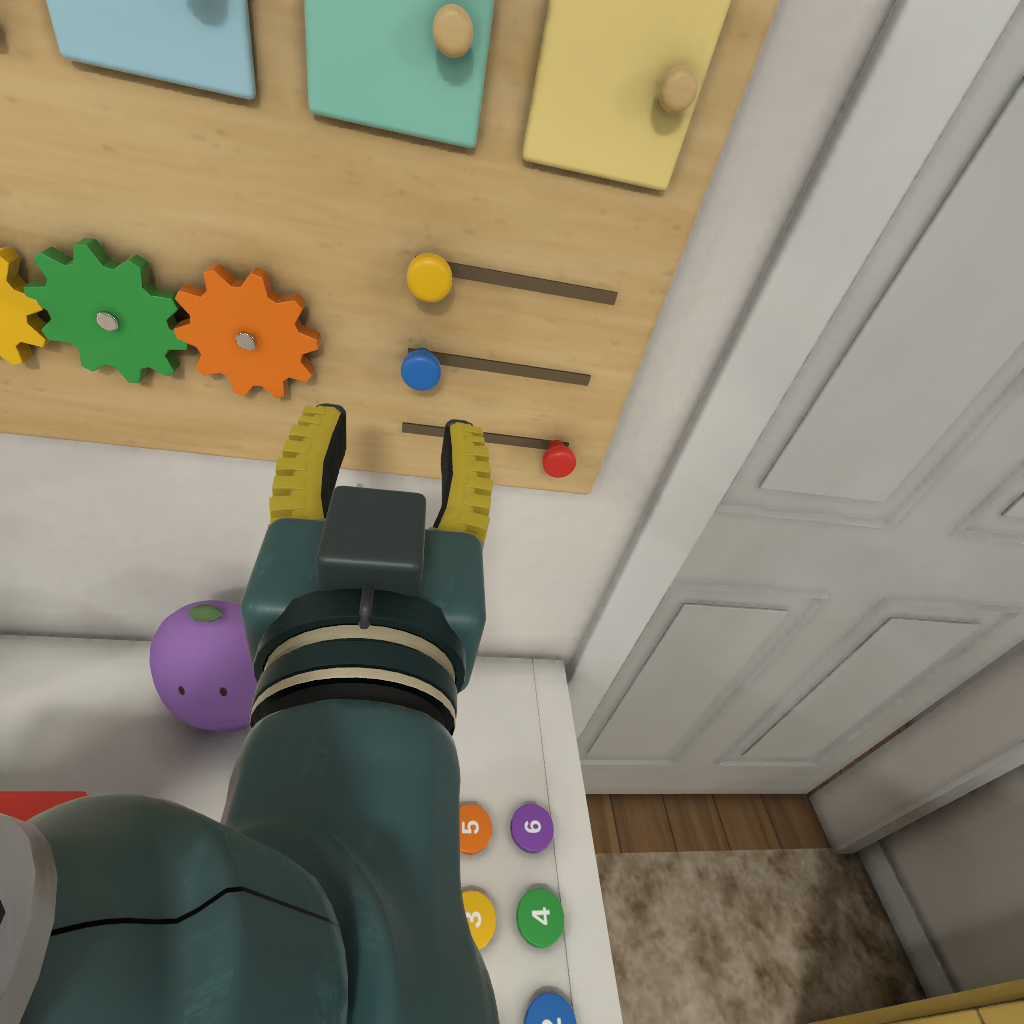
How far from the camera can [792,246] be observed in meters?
0.345

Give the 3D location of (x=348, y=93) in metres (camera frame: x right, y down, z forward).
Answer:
(-0.081, -0.207, 0.267)

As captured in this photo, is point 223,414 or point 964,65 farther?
point 223,414

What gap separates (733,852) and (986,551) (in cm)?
93.0

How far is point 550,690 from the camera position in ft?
2.090

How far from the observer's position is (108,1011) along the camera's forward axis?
61 mm

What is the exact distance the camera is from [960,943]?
1.115m

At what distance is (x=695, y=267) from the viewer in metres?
0.363

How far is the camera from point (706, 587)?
0.794 meters

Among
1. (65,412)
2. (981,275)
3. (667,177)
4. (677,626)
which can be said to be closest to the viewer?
(667,177)

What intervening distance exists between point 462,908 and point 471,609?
0.082 metres

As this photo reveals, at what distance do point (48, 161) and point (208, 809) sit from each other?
49.1cm

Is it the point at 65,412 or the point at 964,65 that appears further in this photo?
the point at 65,412

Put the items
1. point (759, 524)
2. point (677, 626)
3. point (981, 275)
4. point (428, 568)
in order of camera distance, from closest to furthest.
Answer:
1. point (428, 568)
2. point (981, 275)
3. point (759, 524)
4. point (677, 626)

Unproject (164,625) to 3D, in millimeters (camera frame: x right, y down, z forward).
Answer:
(-287, 94, 448)

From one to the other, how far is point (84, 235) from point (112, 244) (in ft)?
0.045

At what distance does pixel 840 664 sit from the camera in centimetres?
97.9

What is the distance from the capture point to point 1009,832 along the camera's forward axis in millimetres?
1048

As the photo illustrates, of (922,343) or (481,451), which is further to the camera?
(922,343)

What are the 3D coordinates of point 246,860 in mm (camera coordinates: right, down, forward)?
(-42, 55, 85)

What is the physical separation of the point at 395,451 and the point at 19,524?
34.3 cm

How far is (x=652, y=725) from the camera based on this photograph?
108.4 cm

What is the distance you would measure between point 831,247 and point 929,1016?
1.151 meters
